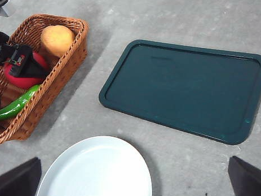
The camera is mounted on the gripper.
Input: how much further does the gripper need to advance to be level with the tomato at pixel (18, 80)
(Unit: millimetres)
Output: 375 mm
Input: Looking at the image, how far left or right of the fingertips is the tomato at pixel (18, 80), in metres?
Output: 0.226 m to the left
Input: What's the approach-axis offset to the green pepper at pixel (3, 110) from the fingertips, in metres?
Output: 0.351 m
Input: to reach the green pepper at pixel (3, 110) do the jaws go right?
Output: no
